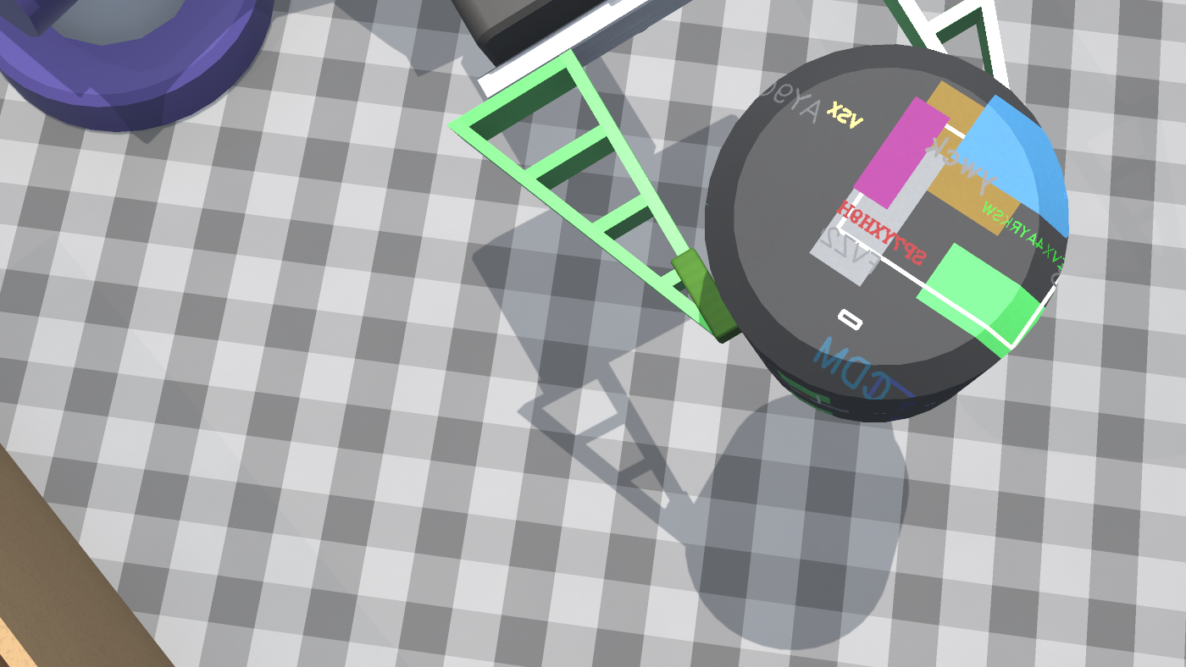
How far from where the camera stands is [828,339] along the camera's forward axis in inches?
11.91

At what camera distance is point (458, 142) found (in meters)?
0.748

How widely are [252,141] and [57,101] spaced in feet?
0.281

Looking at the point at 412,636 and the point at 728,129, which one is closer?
the point at 412,636

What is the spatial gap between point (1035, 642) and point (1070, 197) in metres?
0.200

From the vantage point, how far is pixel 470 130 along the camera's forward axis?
1.264 ft

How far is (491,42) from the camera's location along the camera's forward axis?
37.0cm

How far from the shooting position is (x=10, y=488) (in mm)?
645

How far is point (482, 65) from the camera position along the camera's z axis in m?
0.759

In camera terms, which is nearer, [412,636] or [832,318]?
[832,318]

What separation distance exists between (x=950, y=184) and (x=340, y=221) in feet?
1.547

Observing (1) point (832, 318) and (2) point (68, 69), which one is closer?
(1) point (832, 318)

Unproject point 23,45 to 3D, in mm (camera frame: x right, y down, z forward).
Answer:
(-251, -127, 725)

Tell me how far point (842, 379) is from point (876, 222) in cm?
3.0

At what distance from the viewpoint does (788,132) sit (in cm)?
30.7

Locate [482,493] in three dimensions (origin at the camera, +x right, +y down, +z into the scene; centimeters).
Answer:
(-4.7, 6.8, 70.1)

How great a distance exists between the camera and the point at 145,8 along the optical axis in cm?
70.9
